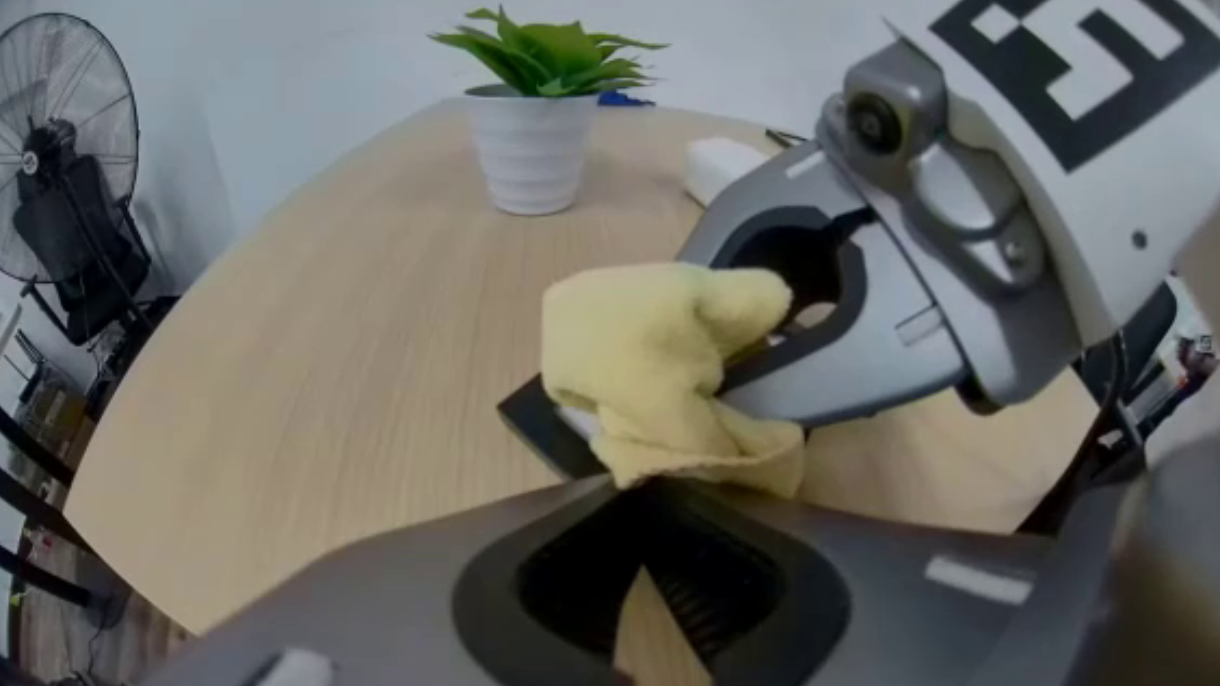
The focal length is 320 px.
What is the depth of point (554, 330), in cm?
8.2
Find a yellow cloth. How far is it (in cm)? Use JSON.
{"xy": [634, 340], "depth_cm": 7.6}
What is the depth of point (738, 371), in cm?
9.4
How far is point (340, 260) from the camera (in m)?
0.19
